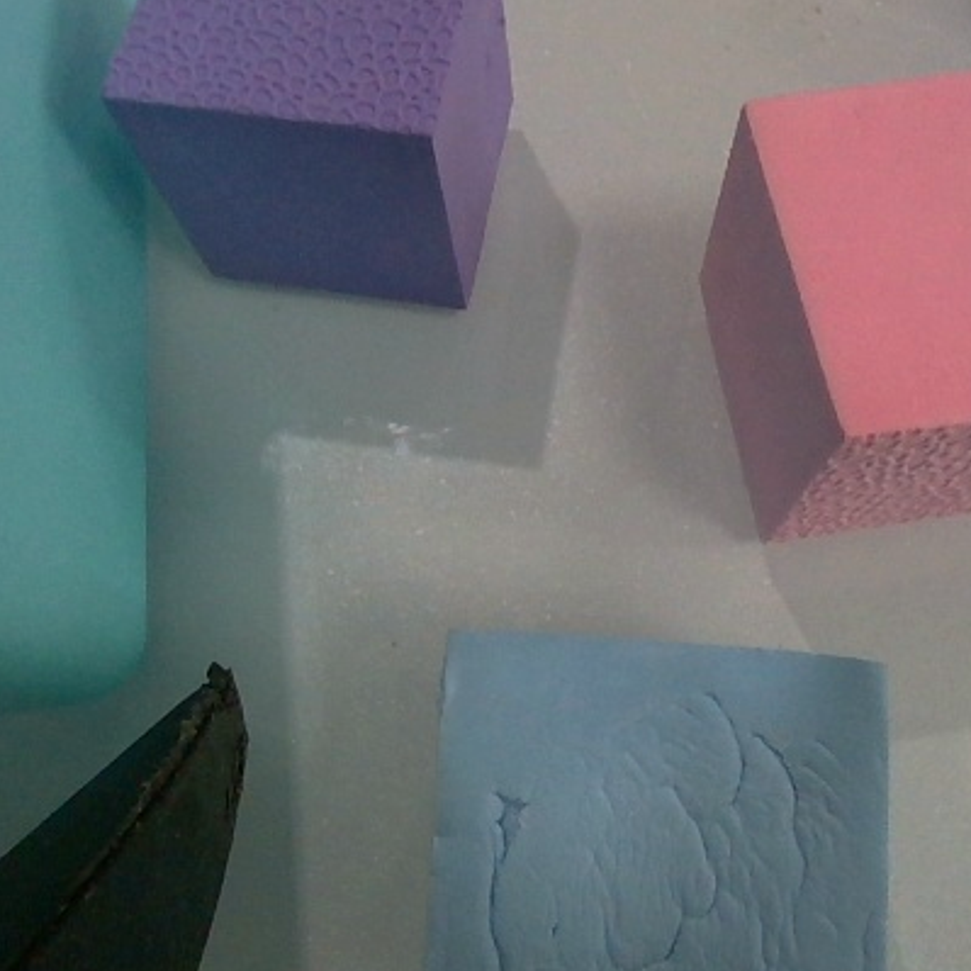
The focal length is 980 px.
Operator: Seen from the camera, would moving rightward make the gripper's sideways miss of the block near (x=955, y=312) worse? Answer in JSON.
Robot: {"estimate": "no"}
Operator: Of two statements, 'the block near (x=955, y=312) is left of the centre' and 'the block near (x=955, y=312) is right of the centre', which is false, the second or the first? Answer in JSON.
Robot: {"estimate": "the first"}
